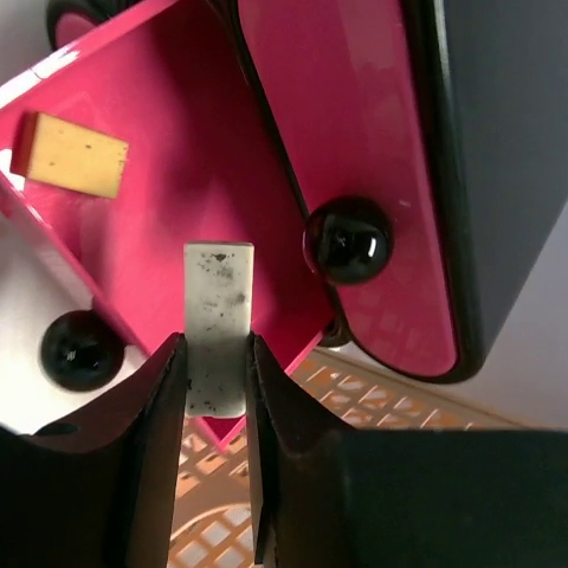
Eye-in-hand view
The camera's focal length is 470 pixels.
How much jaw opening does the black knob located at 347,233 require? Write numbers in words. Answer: Three centimetres
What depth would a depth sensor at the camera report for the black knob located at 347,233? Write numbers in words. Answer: Fifteen centimetres
